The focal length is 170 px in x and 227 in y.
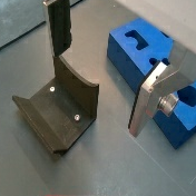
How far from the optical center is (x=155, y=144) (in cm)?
32.8

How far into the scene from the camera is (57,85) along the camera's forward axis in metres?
0.37

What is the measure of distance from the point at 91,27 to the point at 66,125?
25.6cm

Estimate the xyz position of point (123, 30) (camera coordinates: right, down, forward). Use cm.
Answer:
(5.6, -11.5, 40.9)

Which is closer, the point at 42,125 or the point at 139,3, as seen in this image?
the point at 139,3

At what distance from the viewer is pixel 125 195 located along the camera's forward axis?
10.89 inches

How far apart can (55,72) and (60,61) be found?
0.141 feet

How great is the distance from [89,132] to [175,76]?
0.24 metres

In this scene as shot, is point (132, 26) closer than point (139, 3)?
No

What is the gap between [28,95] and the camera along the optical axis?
0.36m

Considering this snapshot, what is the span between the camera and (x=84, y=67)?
41.5 centimetres

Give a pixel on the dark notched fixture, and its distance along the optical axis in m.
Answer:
[57,110], 0.339 m

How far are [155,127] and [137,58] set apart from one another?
4.35 inches

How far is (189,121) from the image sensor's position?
0.973ft

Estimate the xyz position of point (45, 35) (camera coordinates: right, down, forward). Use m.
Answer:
(-0.141, -0.126, 0.465)

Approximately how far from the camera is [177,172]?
0.30 meters

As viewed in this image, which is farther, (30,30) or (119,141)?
(30,30)

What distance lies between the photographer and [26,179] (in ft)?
0.90
